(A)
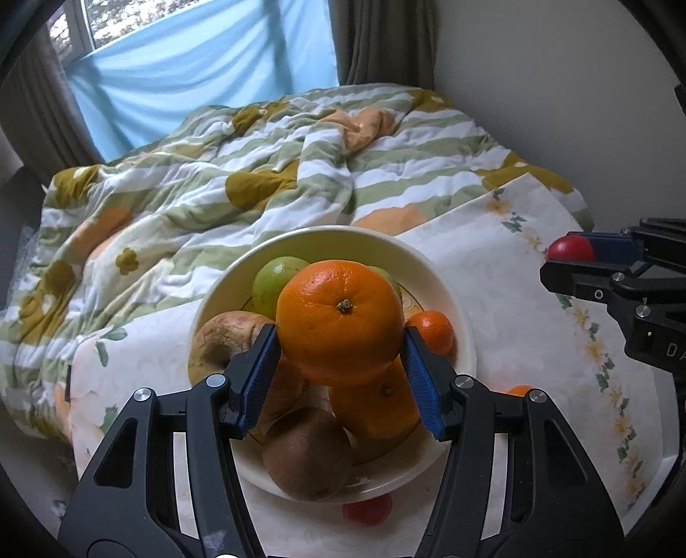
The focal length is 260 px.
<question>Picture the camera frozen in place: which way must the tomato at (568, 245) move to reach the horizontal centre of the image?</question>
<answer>Left</answer>
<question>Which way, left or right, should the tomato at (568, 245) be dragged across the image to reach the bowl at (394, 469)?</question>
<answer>Left</answer>
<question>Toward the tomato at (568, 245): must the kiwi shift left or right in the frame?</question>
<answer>Right</answer>
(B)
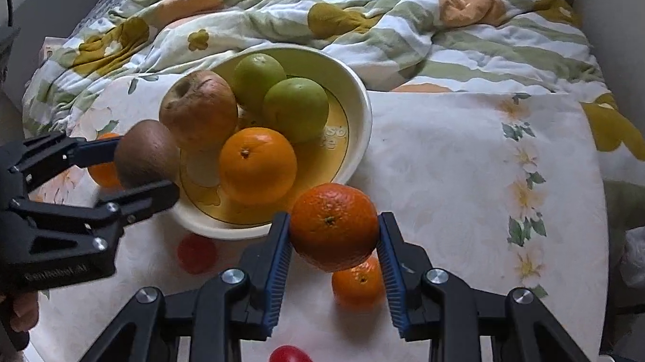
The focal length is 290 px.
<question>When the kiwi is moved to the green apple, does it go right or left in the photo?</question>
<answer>Right</answer>
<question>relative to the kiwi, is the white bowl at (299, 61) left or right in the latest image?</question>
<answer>Right</answer>
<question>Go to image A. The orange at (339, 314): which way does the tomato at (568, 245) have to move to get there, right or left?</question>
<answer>Left</answer>
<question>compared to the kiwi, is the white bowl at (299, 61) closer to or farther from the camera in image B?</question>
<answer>Farther</answer>
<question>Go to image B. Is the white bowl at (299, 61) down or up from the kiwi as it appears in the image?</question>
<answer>Up</answer>
